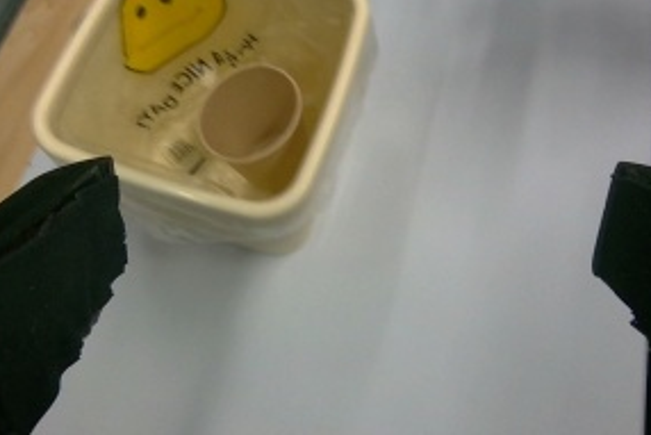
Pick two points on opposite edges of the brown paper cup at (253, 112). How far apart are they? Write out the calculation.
Real span ≈ 7.5 cm
Edges: (205, 145), (296, 84)
Span in pixels = √((296 − 205)² + (145 − 84)²) = 110 px
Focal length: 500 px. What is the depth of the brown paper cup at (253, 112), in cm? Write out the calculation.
Depth = focal length × real span / span in pixels = 500 × 7.5 / 110 = 34.1 cm
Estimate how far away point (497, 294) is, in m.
0.37
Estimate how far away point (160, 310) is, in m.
0.37
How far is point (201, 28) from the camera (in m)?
0.36
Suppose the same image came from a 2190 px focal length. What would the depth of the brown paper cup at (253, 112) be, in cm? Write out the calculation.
Depth = focal length × real span / span in pixels = 2190 × 7.5 / 110 = 149.3 cm
